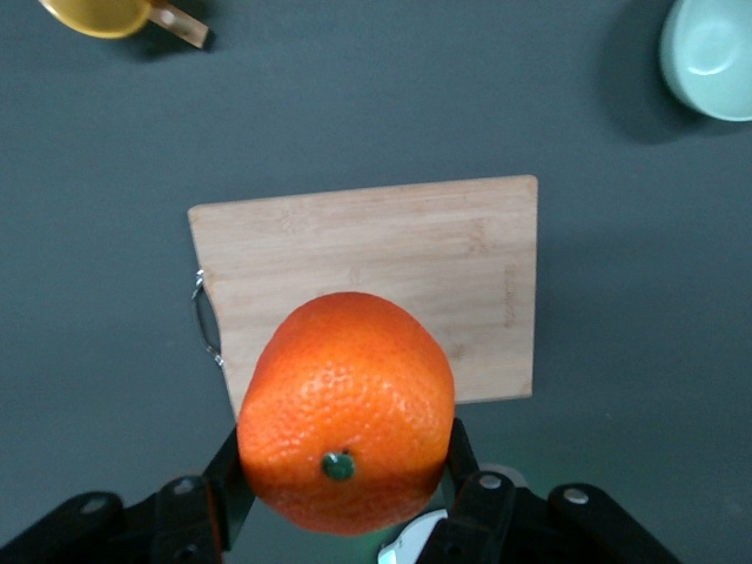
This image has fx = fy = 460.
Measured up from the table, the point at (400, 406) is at 34.3 cm.
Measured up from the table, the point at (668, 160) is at 0.0 cm.
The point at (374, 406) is 34.4 cm above the table.
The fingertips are 30.9 cm off the table.
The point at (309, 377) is 33.9 cm above the table.
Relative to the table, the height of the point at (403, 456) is 34.7 cm.
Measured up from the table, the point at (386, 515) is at 34.6 cm.
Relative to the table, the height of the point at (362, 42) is 0.0 cm.
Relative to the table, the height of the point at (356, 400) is 34.4 cm.
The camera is 44.5 cm above the table.
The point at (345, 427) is 34.6 cm above the table.
